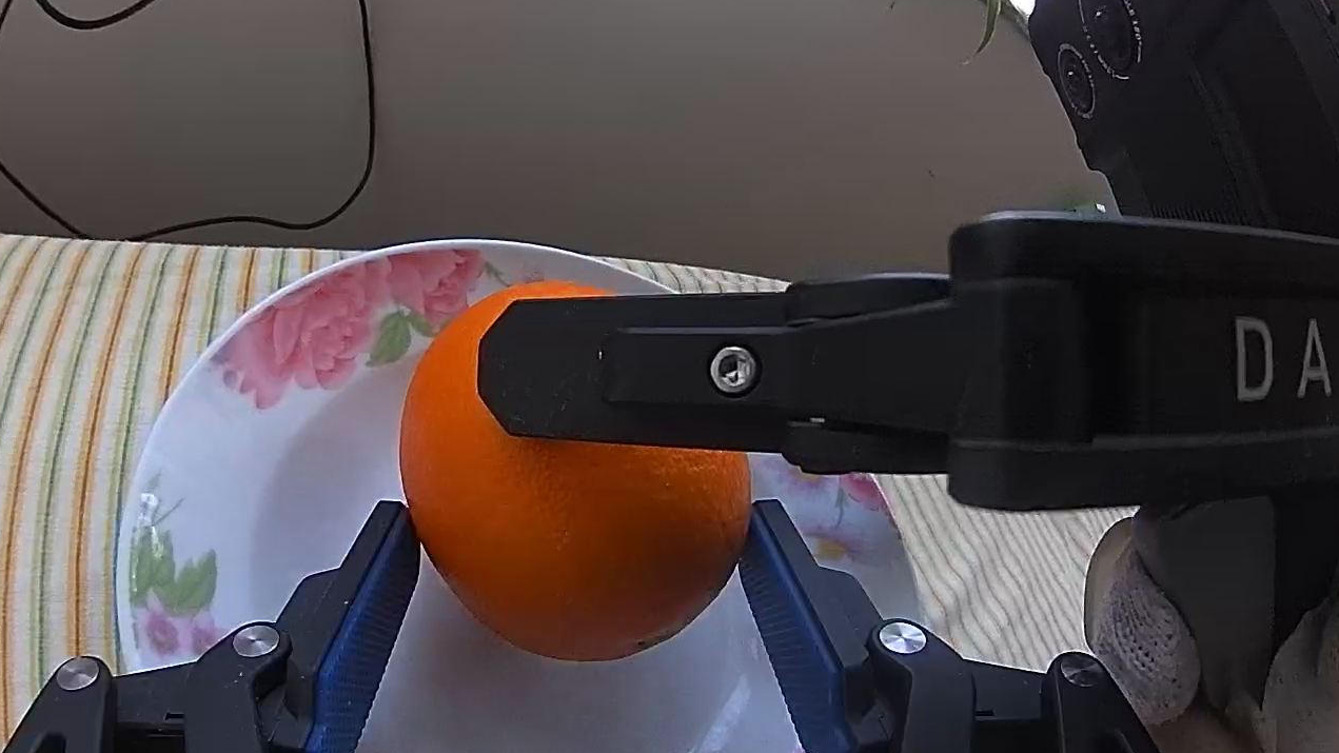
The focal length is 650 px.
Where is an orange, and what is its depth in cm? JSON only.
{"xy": [577, 497], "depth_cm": 9.3}
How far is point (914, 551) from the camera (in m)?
0.200
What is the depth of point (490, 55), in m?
0.358
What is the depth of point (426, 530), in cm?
10.6
